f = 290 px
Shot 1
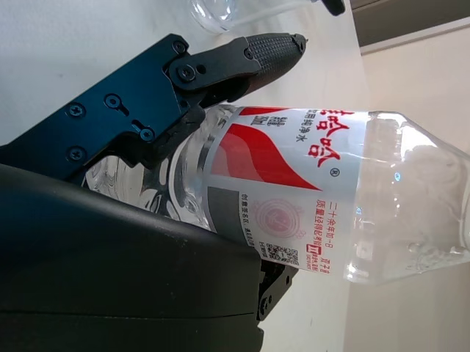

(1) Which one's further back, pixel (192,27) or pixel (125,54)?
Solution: Pixel (192,27)
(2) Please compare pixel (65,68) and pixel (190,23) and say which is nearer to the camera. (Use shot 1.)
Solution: Pixel (65,68)
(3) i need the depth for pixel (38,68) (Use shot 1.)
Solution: About 13.5 cm
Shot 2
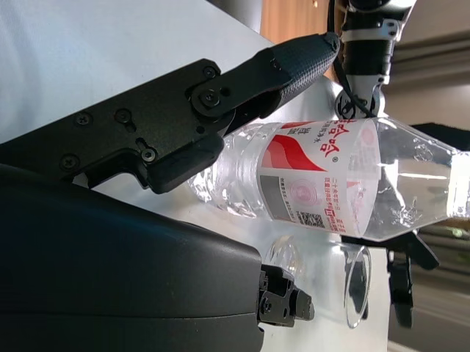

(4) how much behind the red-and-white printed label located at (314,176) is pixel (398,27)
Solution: About 17.9 cm
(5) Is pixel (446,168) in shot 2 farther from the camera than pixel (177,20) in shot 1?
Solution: No
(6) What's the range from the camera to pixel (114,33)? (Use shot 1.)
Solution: About 16.7 cm
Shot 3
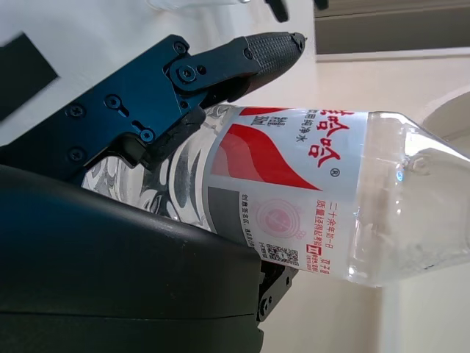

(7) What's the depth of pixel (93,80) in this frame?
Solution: About 24.1 cm
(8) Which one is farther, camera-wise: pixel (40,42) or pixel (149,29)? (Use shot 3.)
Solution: Pixel (149,29)
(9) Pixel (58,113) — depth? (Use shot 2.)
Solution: About 13.3 cm
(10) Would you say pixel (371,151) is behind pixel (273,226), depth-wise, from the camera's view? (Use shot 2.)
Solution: No
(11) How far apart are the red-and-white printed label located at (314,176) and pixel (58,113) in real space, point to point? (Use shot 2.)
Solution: About 12.5 cm
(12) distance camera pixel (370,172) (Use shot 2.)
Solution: About 13.5 cm
